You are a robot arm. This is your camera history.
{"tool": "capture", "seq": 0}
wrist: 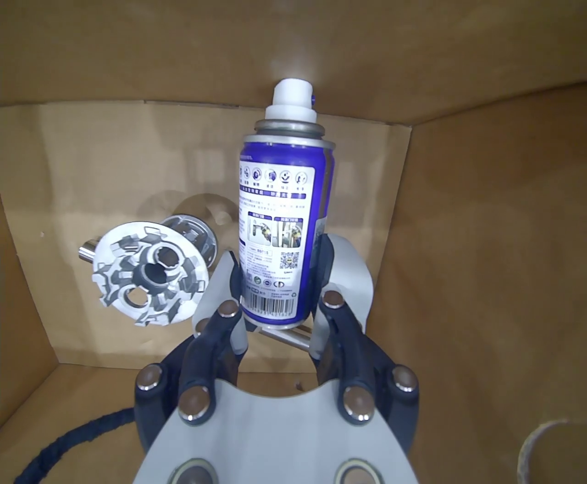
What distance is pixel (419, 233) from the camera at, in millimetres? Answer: 134 mm.
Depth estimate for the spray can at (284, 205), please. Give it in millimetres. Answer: 98 mm.
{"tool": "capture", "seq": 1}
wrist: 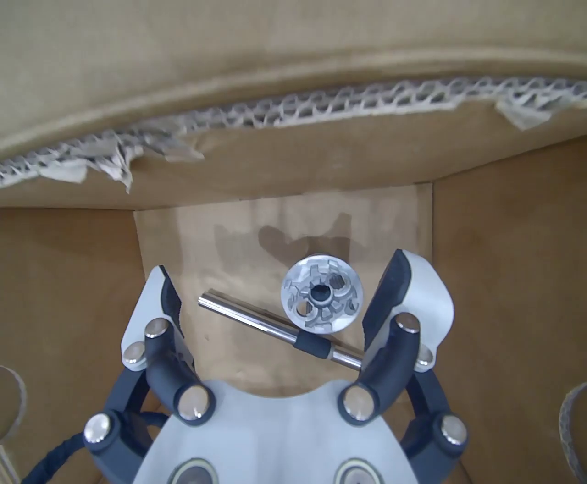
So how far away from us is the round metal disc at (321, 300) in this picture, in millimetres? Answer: 167 mm.
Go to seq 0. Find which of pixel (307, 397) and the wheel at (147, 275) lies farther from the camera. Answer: The wheel at (147, 275).
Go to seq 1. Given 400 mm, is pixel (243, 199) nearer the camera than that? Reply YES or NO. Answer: YES.
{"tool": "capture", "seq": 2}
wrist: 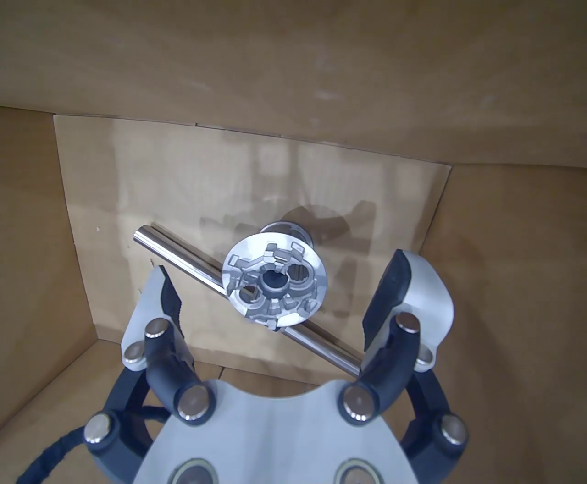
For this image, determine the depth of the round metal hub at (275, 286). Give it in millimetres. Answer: 127 mm.
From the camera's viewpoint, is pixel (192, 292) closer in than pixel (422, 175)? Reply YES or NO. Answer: NO.
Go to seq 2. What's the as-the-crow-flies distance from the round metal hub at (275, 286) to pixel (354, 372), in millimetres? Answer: 129 mm.
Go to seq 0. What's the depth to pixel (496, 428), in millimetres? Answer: 83 mm.
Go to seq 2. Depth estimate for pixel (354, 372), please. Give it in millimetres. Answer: 194 mm.
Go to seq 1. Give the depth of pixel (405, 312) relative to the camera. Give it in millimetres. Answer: 75 mm.
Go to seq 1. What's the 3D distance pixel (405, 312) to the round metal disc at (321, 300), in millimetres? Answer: 95 mm.
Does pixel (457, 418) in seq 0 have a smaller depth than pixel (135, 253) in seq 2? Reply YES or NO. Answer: YES.
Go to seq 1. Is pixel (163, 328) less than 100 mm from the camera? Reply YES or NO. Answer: YES.
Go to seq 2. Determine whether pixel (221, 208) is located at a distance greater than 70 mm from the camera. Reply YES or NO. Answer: YES.
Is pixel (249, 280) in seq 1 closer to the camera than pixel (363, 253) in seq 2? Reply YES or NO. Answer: NO.
